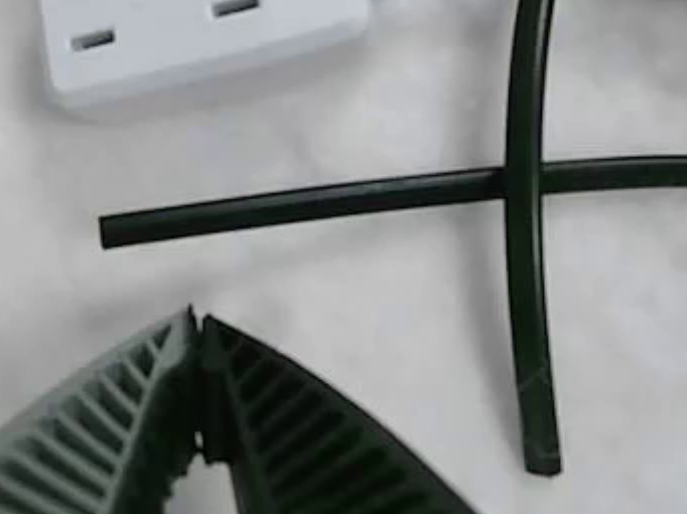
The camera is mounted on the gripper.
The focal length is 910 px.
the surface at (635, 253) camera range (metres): 0.130
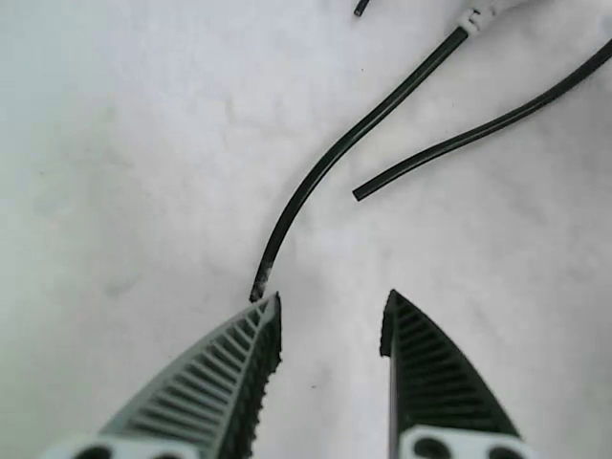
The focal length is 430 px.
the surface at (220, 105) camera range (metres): 0.153
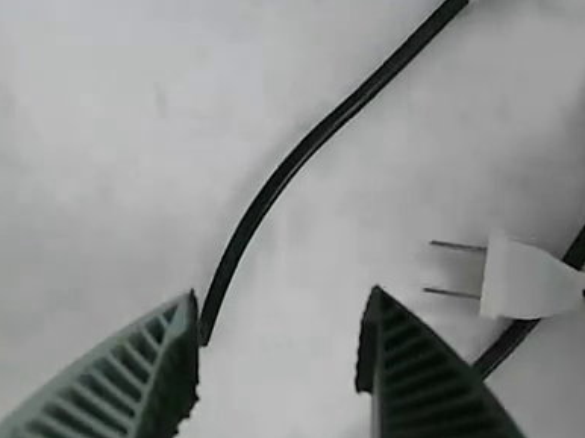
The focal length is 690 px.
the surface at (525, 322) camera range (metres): 0.176
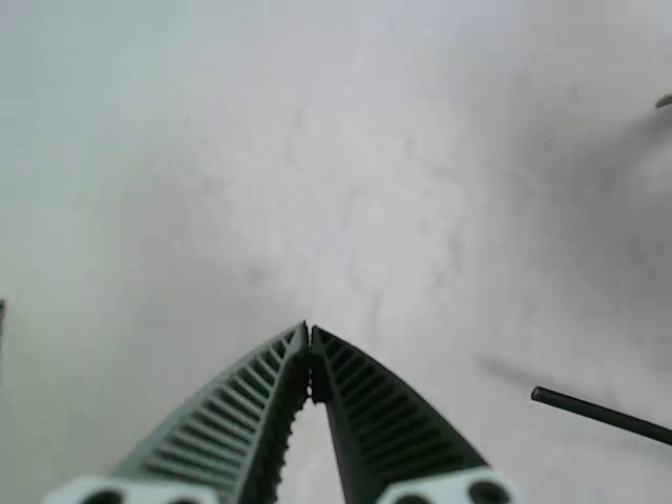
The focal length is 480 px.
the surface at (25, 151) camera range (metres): 0.206
